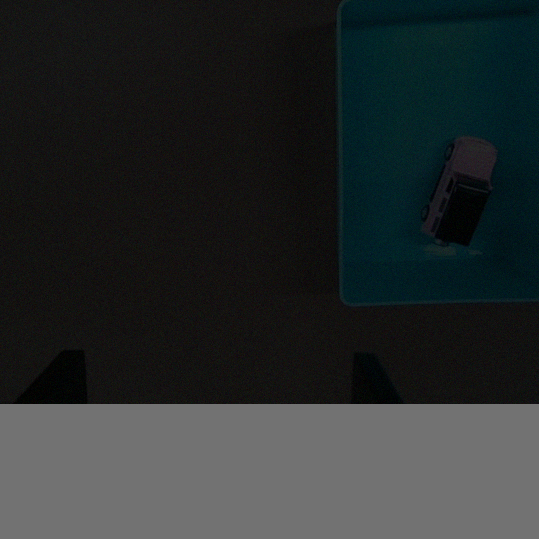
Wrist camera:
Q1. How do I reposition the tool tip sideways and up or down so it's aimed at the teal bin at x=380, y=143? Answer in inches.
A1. Slide 6.2 inches to the right and 3.1 inches up.

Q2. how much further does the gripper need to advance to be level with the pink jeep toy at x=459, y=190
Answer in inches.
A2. About 12.6 inches.

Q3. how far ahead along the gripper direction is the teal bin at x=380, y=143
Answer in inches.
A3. 14.1 inches from the fingertips.

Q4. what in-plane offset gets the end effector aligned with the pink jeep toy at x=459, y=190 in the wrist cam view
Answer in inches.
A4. About 9.1 inches to the right and 1.2 inches up.

